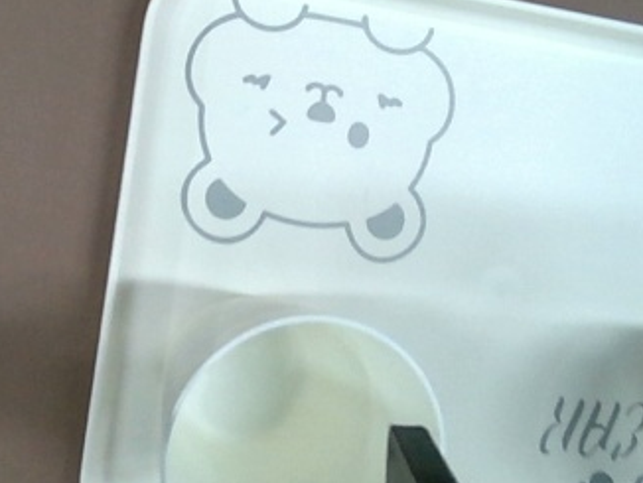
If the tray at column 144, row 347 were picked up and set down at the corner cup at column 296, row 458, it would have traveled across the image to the right.
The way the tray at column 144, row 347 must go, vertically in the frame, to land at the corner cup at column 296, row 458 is down.
